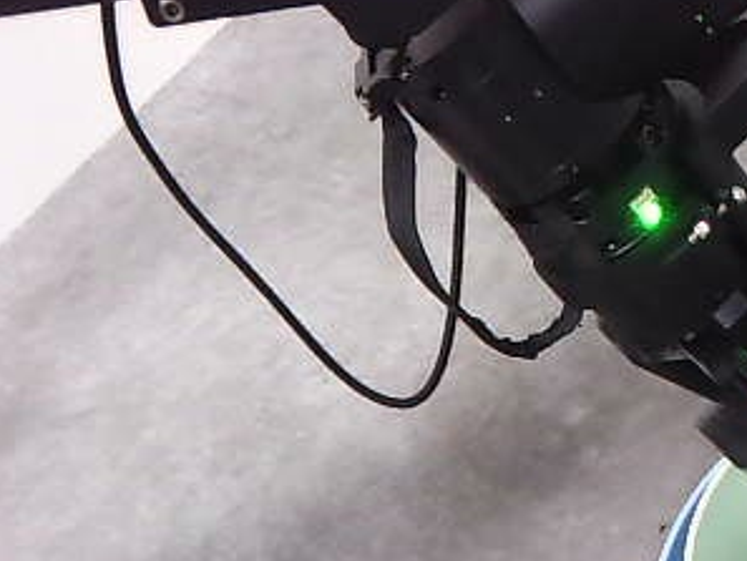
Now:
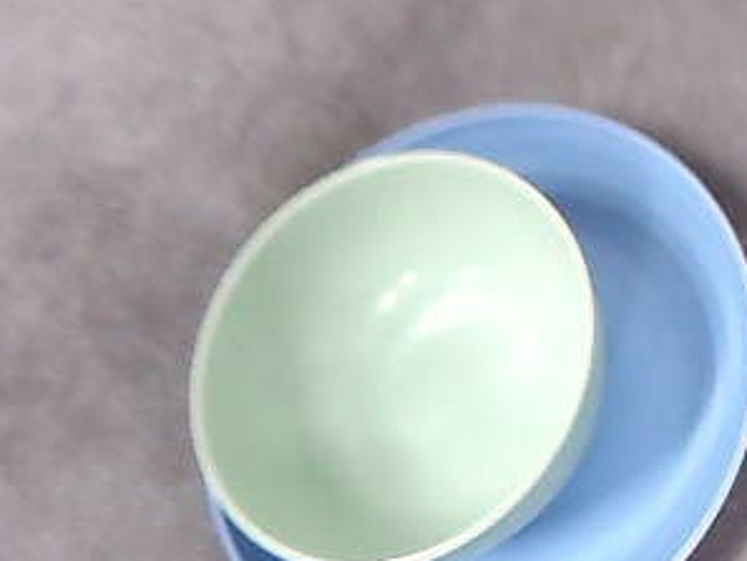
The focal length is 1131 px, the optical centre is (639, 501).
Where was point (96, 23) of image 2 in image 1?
[305, 297]
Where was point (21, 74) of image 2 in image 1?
[236, 332]
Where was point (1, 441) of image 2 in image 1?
out of view
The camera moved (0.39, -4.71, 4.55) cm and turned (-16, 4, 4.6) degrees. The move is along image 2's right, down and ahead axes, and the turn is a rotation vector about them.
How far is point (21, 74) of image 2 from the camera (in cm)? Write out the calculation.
In image 1: (236, 332)
Lens distortion: small
With the camera's turn undone = (236, 332) rotated by (16, -4, -4.6) degrees = (78, 17)
Shift in x = 78 − 21 = 57 px
Pixels from centre = 78 − 639 = -561 px
Depth = (focal length × move right − pixels from centre × move ahead) / shift = (1131 × 0.39 − (-561) × 4.55) / 57 = (441.09 − (-2552.55)) / 57 = 2993.64 / 57 = 52.5 cm
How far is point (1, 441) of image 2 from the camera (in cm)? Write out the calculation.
In image 1: out of view, so can't triangulate
Estimated depth ≈ 46.6 cm
